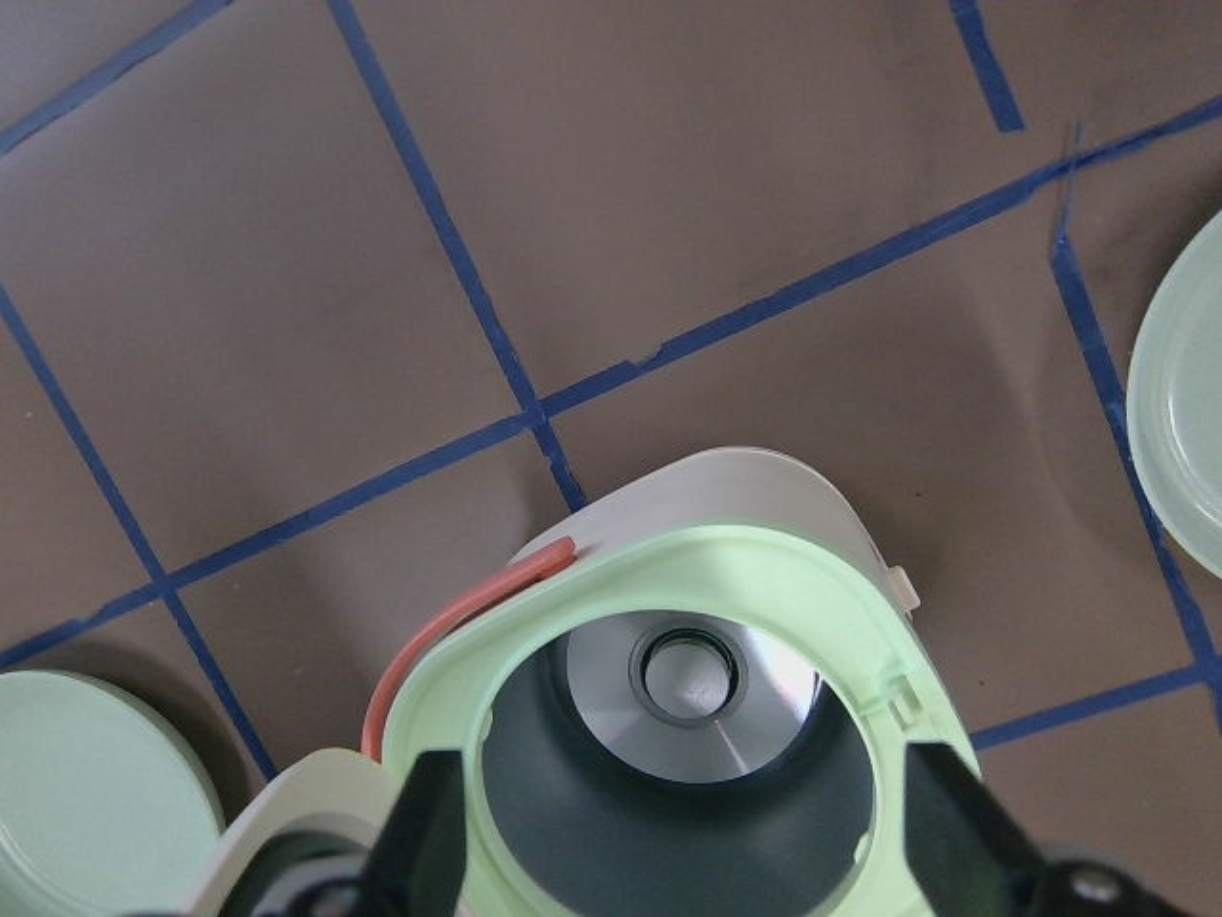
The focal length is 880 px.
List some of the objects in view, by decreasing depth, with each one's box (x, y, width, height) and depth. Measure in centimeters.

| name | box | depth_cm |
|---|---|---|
| white plate | [0, 671, 221, 246] | 53.2 |
| white plate | [1127, 214, 95, 363] | 36.7 |

